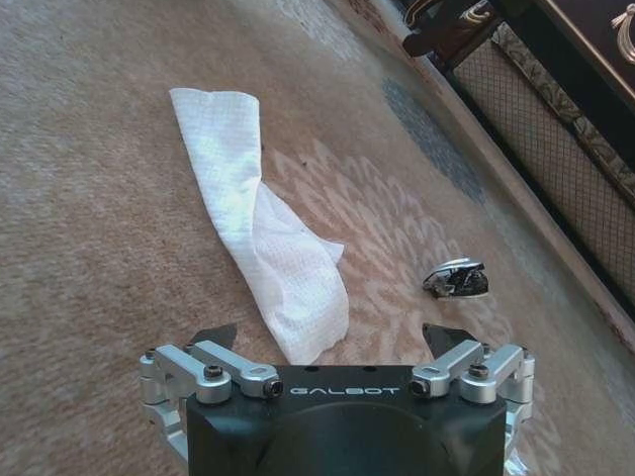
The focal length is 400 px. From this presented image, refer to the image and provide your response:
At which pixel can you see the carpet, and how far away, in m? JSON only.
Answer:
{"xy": [84, 248], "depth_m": 0.190}

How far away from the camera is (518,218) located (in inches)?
44.48

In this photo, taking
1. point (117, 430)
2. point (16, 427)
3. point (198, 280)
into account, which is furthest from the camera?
point (198, 280)

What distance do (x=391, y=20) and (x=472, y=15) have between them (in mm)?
393

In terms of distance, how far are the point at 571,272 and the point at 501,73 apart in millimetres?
1016

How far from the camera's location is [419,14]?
2111mm

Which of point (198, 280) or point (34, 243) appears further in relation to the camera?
point (198, 280)

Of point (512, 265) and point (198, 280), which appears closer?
point (198, 280)

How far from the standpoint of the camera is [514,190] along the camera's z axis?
1.422 m

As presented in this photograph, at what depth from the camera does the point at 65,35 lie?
0.869ft

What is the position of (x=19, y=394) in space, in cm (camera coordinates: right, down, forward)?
(-10.9, 5.8, 14.2)

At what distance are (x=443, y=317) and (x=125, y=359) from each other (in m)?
0.339

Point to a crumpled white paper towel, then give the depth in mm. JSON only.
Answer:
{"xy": [259, 231], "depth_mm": 283}

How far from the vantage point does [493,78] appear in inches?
71.71

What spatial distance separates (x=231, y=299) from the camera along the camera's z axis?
237mm

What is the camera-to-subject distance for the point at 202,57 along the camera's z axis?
38.4 cm

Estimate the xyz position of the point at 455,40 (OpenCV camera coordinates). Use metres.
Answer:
(0.658, -0.942, 1.891)

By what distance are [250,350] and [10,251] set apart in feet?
0.411

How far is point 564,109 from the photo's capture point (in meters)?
1.664
